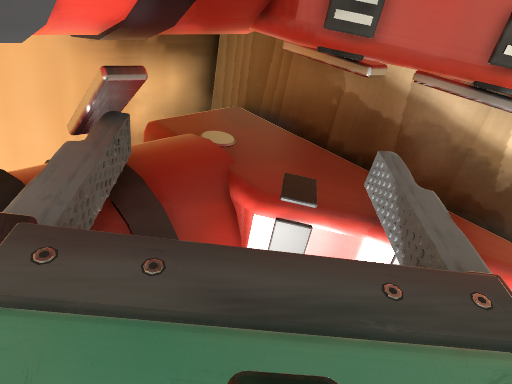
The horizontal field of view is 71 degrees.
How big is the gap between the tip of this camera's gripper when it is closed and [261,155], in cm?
6.6

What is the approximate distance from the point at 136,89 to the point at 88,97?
18 mm

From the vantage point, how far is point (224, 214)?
0.627ft

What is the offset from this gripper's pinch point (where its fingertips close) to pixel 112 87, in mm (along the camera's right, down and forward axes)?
(-53, -20, -32)

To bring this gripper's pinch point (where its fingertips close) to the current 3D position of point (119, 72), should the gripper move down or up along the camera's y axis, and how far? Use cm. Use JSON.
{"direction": "up", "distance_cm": 2.4}

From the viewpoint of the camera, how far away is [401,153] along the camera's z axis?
0.250 meters

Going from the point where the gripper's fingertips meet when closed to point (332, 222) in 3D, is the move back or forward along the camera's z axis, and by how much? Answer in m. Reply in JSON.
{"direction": "forward", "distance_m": 0.022}

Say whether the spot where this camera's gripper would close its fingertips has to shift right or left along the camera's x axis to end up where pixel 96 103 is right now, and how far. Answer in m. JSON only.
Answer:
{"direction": "left", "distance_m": 0.062}

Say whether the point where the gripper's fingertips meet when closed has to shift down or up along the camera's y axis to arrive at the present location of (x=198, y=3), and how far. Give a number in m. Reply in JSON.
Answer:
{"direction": "up", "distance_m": 0.046}

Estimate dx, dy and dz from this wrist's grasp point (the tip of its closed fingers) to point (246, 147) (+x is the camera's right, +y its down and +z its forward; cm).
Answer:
(-0.6, -1.1, 7.2)

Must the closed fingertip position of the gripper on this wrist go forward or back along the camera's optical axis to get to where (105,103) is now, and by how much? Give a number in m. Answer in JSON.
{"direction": "back", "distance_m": 0.020}

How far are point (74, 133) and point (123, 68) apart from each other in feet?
0.166

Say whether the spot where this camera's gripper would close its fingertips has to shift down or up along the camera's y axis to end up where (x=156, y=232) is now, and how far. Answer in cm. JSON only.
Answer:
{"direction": "down", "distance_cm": 3.7}

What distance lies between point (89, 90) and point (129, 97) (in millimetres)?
16

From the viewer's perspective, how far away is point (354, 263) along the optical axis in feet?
0.268

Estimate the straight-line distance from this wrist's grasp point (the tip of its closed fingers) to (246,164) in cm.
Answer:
5.1

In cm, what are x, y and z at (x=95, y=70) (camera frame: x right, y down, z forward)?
(-13.1, -9.9, 29.2)

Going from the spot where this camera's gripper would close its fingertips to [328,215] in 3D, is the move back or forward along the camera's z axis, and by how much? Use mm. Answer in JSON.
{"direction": "forward", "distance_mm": 22}

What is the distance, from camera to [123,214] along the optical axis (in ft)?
0.496

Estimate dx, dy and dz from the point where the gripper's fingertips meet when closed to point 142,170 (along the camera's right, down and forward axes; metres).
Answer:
(-0.055, 0.008, 0.011)
